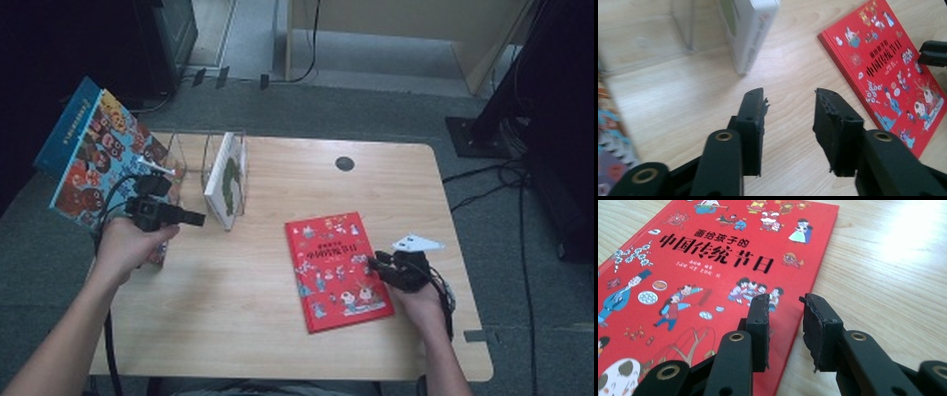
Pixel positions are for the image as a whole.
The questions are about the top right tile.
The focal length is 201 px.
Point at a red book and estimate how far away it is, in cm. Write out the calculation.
Pixel: (887, 65)
Opposite edges: (848, 14), (931, 138)
Span in pixels = sqrt((931 - 848)**2 + (138 - 14)**2) = 149 px
Real span ~ 24.6 cm
Depth = focal length * real span / span in pixels = 201 * 24.6 / 149 = 33.2 cm
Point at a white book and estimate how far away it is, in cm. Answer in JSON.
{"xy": [753, 23], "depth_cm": 11.8}
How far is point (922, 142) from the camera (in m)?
0.32
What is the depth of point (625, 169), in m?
0.16
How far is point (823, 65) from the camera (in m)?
0.28
